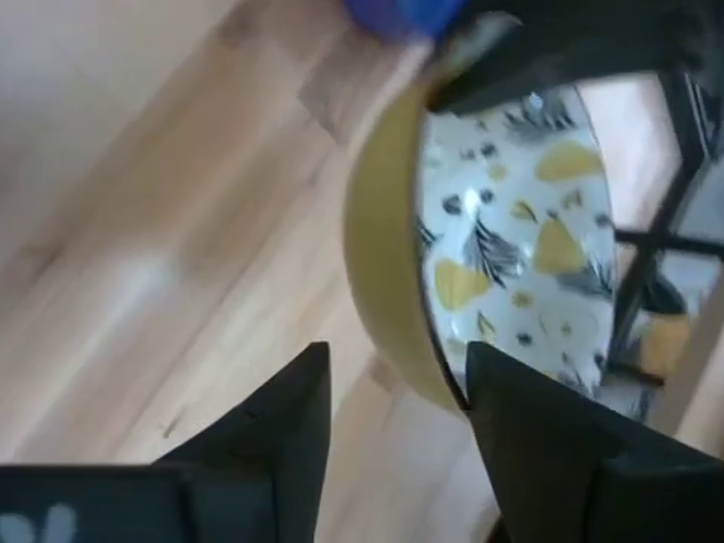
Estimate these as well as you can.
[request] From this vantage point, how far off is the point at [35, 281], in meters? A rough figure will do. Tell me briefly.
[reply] The point at [35, 281] lies at roughly 0.18 m from the camera.
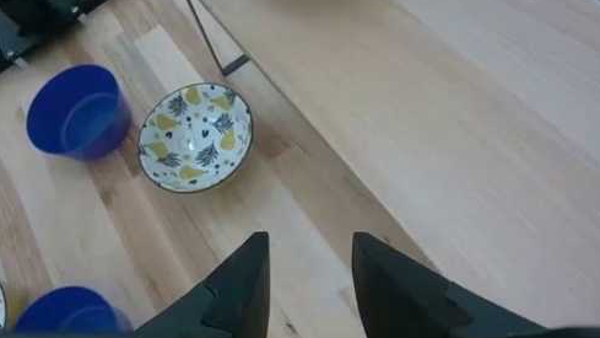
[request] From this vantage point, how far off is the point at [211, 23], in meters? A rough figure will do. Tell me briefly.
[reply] The point at [211, 23] lies at roughly 0.52 m from the camera.
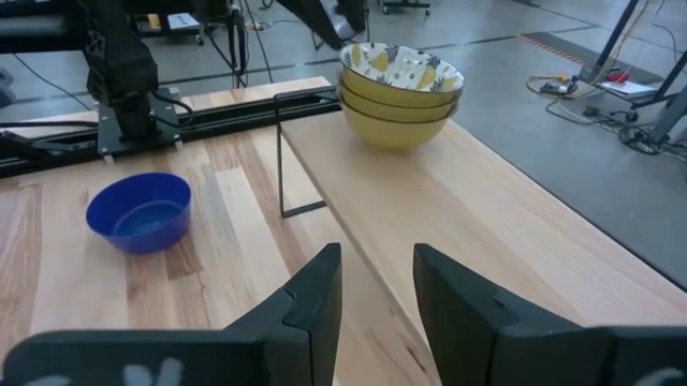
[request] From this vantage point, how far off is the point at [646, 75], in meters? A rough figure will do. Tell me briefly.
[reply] The point at [646, 75] lies at roughly 3.16 m from the camera.
